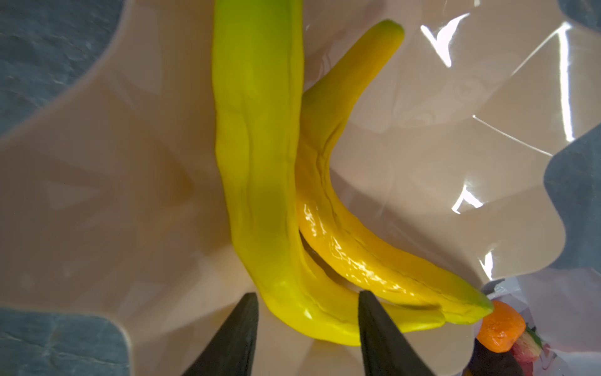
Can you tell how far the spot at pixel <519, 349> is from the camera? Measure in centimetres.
~29.9 centimetres
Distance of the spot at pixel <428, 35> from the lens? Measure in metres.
~0.107 metres
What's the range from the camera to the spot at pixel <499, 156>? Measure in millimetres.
~134 millimetres
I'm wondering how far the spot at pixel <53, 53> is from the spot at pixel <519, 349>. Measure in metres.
~0.531 metres
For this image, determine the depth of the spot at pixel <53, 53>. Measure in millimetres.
~83 millimetres
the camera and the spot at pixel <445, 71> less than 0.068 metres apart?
no
